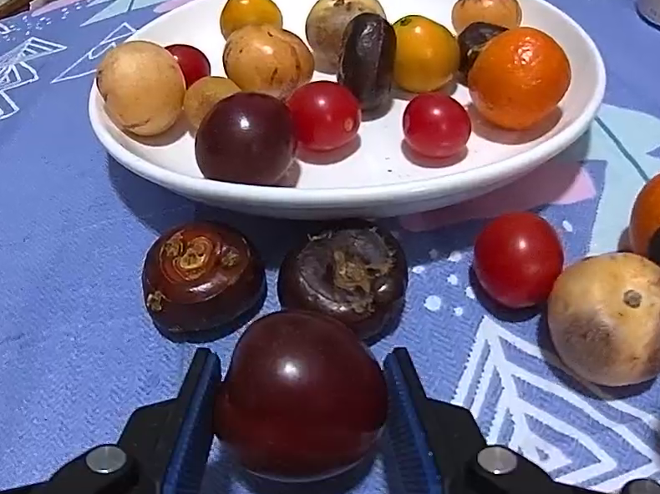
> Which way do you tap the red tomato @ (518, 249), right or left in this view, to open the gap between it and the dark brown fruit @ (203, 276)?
Right
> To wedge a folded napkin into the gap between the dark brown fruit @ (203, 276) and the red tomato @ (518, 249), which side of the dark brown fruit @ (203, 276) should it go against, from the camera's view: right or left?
Right
